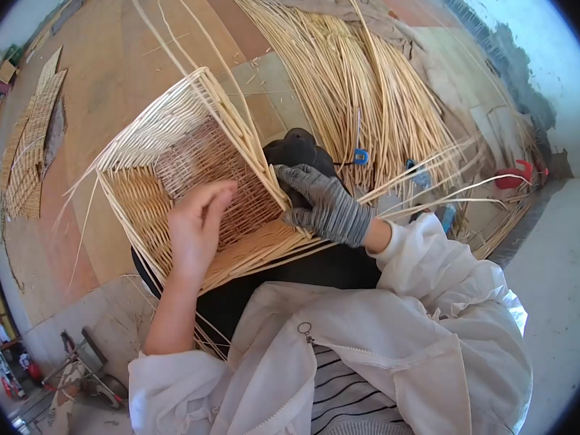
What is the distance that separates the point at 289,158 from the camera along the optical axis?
339 millimetres

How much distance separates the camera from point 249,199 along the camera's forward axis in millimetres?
460

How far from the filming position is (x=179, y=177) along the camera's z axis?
0.441m

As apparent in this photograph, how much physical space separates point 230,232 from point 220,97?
0.293 meters

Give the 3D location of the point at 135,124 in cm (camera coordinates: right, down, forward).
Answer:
(-22.5, -13.6, 24.7)

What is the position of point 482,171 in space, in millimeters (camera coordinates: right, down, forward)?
(1060, -245, 854)

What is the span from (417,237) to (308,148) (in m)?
0.205

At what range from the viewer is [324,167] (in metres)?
0.331

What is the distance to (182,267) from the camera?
233 millimetres

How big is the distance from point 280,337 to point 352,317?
108mm

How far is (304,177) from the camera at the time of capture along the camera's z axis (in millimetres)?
264

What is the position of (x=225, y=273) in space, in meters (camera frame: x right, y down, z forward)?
(-0.095, 0.083, 0.309)

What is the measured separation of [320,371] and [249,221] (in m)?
0.328

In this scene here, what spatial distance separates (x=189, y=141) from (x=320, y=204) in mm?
334

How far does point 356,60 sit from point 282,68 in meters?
0.329

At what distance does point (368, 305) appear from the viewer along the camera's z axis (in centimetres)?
26.1

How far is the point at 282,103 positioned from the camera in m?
0.824

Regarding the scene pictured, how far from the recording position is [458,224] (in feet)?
2.737
